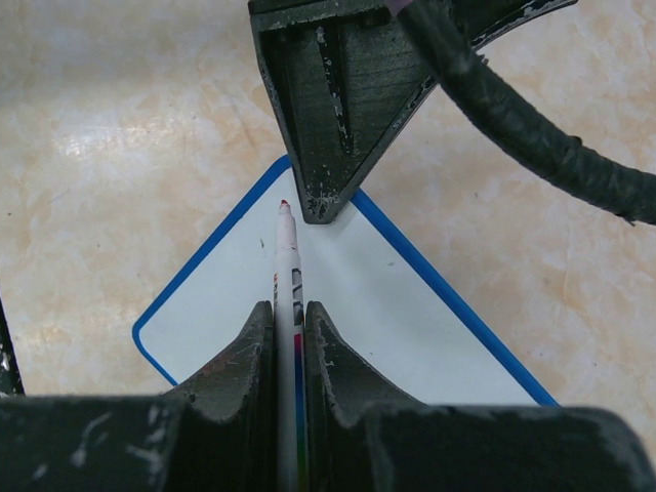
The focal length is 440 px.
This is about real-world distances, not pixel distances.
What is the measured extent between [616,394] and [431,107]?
12.18 inches

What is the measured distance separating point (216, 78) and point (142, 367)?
243 mm

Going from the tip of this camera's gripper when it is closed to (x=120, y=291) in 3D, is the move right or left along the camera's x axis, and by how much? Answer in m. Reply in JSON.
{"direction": "left", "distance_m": 0.150}

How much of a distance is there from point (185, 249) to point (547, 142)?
0.31 metres

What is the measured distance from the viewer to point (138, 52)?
0.36m

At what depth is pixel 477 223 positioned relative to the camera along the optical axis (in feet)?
1.32

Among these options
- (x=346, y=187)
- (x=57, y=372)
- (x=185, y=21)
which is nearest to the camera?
(x=346, y=187)

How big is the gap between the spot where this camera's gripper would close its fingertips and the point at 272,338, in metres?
0.05

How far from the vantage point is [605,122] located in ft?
1.45

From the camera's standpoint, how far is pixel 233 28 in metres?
0.38

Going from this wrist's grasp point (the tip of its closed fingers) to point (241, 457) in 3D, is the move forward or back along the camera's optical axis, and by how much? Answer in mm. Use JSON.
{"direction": "back", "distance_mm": 98}

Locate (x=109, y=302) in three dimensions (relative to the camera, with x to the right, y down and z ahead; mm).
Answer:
(-170, 44, 333)

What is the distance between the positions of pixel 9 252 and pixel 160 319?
5.54 inches

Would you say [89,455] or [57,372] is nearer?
[89,455]

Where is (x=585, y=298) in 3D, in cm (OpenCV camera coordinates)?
(23.5, 4.8, 41.4)

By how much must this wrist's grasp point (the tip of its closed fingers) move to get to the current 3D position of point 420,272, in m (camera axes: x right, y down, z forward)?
(0.051, -0.010, 0.043)

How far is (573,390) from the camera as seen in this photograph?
1.318 ft

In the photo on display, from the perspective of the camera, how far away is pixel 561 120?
431 millimetres

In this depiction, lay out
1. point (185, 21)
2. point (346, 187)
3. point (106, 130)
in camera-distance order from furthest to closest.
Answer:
point (185, 21)
point (106, 130)
point (346, 187)

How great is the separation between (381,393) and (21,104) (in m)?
0.39

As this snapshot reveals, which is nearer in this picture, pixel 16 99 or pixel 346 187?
pixel 346 187

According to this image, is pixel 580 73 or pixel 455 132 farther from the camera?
pixel 580 73

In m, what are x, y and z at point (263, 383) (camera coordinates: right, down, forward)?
(-0.011, 0.024, 0.076)

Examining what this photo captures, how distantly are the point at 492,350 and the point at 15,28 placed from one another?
418mm

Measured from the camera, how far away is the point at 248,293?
24.6cm

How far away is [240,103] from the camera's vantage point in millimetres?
371

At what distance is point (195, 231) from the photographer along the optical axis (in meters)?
0.35
